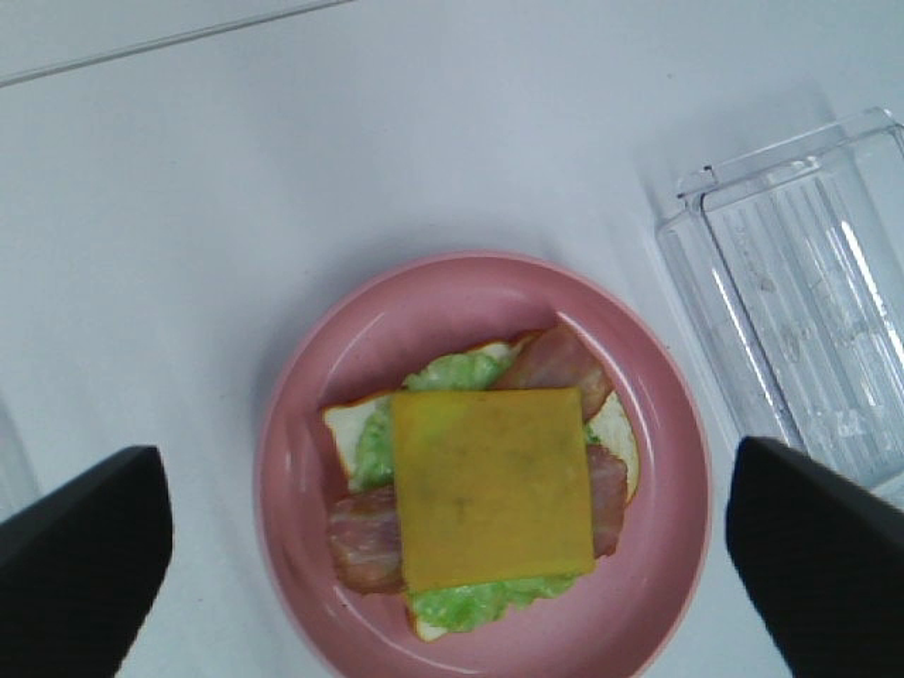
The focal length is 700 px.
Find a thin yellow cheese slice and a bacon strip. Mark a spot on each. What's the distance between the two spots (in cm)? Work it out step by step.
Thin yellow cheese slice: pixel (490, 462), depth: about 29.6 cm
Bacon strip: pixel (554, 360), depth: about 31.8 cm
Gap across the image: about 5.1 cm
Depth gap = 31.8 - 29.6 = 2.2 cm
Straight-line distance = sqrt(gap across the image^2 + depth gap^2) = sqrt(5.1^2 + 2.2^2) = 5.6 cm
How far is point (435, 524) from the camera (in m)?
0.288
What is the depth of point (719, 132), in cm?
39.4
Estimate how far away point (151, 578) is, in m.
0.113
